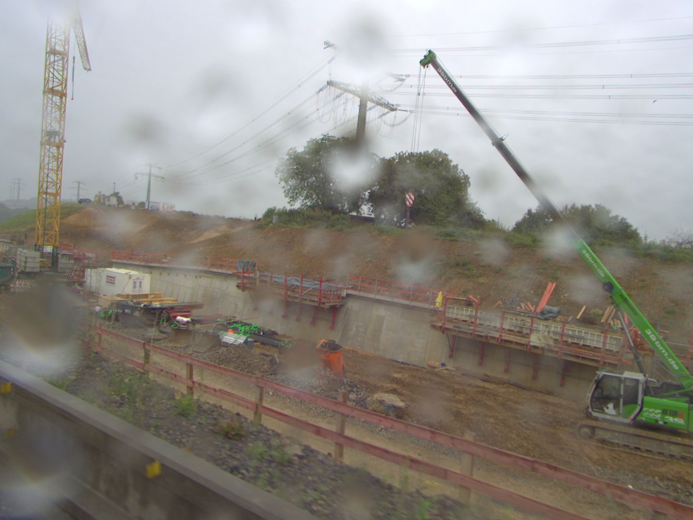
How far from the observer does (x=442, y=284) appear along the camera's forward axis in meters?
37.5

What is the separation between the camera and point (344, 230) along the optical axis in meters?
52.8

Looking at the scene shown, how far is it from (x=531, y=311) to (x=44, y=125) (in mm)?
49241

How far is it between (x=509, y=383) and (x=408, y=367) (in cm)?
663

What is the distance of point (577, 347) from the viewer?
87.4 feet

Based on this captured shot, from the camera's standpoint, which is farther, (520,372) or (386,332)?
(386,332)

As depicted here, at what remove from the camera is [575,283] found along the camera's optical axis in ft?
110

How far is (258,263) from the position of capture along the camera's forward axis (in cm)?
4420

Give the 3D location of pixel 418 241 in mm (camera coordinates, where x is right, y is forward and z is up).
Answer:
(7181, 45870, 1761)

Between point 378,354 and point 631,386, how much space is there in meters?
18.8

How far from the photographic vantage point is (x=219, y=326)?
119 feet

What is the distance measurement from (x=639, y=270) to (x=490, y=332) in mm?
13952

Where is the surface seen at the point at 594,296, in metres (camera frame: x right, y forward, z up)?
(17.35, 31.67, -2.40)

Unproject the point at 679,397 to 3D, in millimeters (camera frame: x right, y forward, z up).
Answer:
(12502, 16859, -4975)

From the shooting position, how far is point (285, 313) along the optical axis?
41213mm

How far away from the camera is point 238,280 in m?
46.4

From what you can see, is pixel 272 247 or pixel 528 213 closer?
pixel 272 247

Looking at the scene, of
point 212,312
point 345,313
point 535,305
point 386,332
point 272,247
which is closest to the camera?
point 535,305

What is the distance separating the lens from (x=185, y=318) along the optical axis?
3723cm

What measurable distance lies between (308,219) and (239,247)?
9.22 m

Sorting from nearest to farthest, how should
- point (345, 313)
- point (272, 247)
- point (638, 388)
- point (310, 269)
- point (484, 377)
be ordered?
point (638, 388) → point (484, 377) → point (345, 313) → point (310, 269) → point (272, 247)

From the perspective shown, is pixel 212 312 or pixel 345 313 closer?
pixel 345 313

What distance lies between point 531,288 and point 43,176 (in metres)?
47.8
